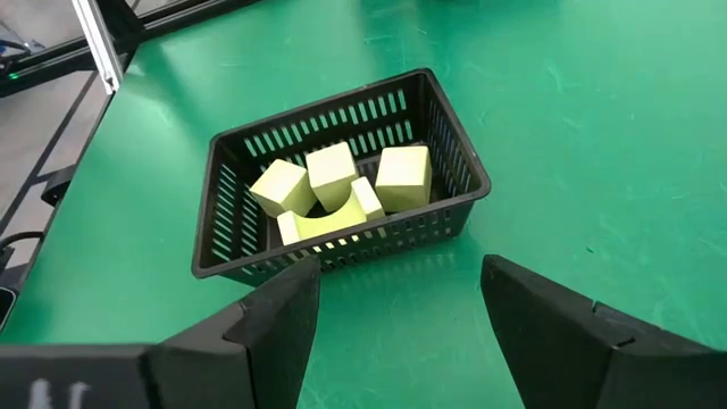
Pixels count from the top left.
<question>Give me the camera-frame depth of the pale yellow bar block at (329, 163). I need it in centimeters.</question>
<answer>23.0 cm</answer>
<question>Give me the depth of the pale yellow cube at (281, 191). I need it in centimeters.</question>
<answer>22.4 cm</answer>
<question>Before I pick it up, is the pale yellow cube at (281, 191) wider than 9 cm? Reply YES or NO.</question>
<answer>NO</answer>
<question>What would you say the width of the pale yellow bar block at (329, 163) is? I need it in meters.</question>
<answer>0.029 m</answer>
